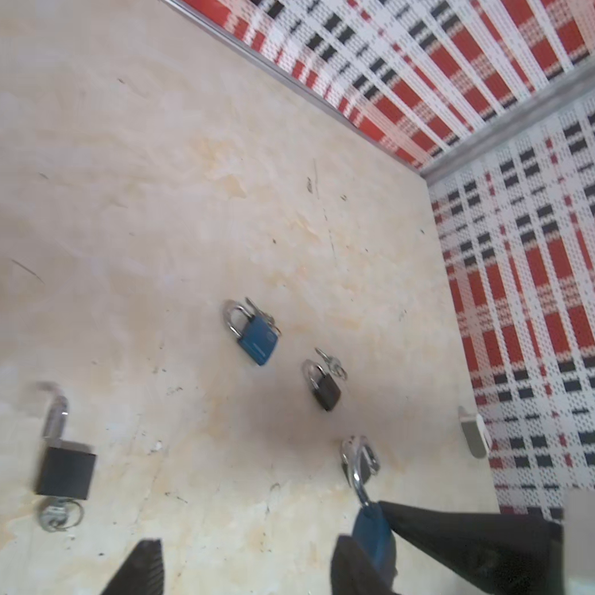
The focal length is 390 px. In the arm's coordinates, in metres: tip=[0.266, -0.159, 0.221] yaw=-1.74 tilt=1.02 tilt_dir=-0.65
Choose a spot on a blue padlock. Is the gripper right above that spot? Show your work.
Blue padlock: pixel (259, 335)
Spot straight below the gripper: (49, 534)
Offset right in the image ~ 0.164 m
Offset up in the image ~ 0.164 m
Image right, in the arm's axes = (cos(yaw), sin(yaw)) = (cos(-1.74), sin(-1.74)) = (-0.168, -0.986)
Image up, in the arm's axes = (-sin(yaw), cos(yaw)) = (0.986, -0.168)
Move = offset right * image right + offset up * image up = 0.164 * (-0.168, -0.986) + 0.164 * (0.986, -0.168) = (0.134, -0.189) m
Target = tip + move = (0.266, -0.159) + (0.134, -0.189) = (0.400, -0.348) m
Distance to move = sqrt(0.134**2 + (-0.189)**2) = 0.232 m
Lined up (within 0.02 m)? 0.232 >= 0.02, so no
